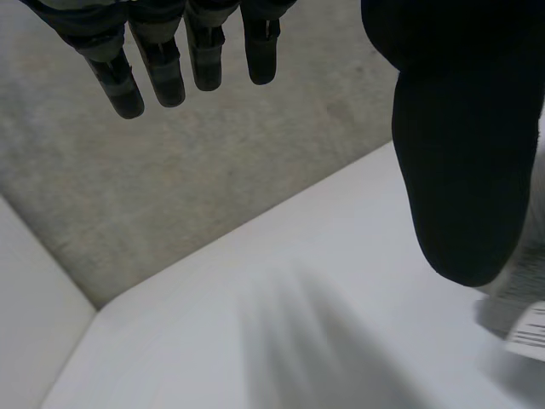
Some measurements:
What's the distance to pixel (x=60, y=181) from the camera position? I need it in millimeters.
Roughly 587 millimeters
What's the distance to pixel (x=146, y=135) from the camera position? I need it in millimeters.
Roughly 592 millimeters
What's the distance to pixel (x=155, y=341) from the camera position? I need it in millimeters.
Roughly 427 millimeters
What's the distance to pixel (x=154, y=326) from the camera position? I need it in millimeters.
Roughly 461 millimeters
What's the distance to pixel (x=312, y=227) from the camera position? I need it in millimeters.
Roughly 516 millimeters
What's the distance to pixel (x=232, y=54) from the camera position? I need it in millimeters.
Roughly 582 millimeters
